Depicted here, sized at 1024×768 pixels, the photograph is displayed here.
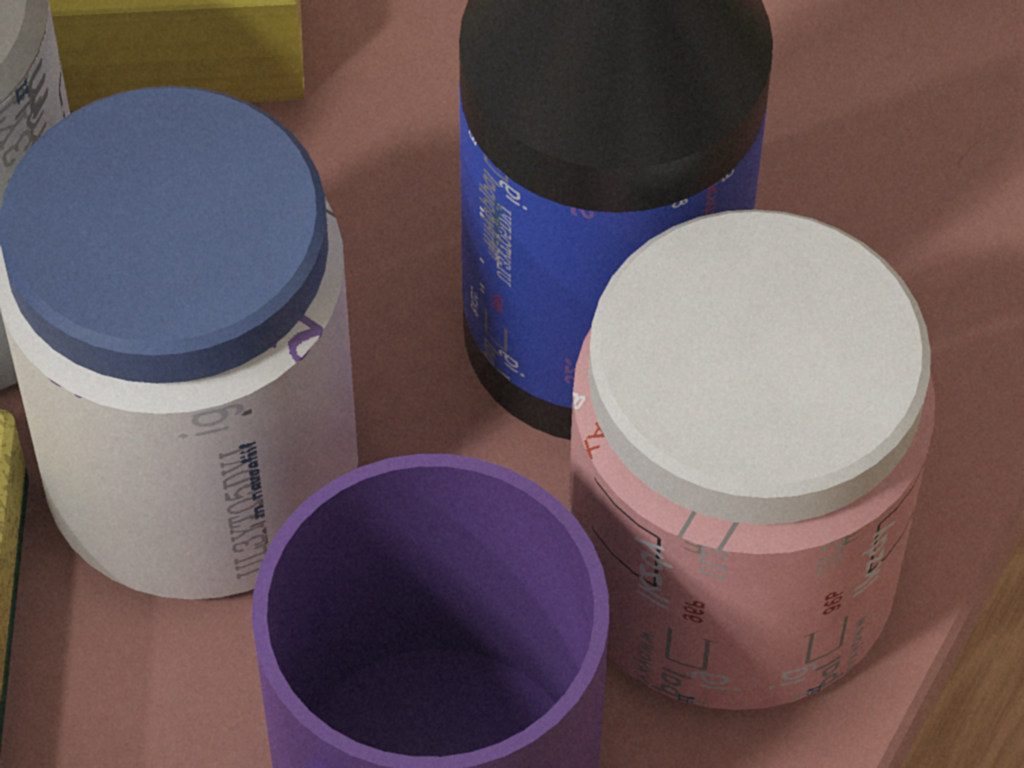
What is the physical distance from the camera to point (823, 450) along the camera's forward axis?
64.0 cm

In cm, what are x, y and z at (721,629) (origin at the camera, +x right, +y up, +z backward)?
(4.5, -5.3, -68.0)

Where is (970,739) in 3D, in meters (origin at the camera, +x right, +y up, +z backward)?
(0.220, -0.171, -1.520)

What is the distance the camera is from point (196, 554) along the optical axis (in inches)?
27.89

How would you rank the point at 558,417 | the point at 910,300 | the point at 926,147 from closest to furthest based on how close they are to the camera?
the point at 910,300, the point at 558,417, the point at 926,147

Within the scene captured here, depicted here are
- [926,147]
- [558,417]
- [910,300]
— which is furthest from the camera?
[926,147]

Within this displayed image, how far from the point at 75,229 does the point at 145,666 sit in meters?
0.118

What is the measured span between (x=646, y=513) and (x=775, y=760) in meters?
0.088

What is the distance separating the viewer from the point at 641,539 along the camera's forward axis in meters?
0.662

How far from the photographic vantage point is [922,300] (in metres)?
0.778

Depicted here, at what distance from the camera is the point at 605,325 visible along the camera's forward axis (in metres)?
0.655

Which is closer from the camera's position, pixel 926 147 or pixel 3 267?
pixel 3 267

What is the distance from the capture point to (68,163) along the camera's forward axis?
665 millimetres

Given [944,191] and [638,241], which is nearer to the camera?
[638,241]

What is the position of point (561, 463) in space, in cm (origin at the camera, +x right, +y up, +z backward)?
(1.2, -1.9, -75.3)

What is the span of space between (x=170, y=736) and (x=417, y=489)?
0.098 m

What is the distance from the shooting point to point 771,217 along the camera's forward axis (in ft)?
2.197

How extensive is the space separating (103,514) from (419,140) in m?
0.151

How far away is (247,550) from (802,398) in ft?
0.460

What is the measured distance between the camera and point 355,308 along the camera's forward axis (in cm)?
77.5

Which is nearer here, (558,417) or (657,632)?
(657,632)

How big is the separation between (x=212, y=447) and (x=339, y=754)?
3.28 inches

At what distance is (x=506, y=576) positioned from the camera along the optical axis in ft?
2.244
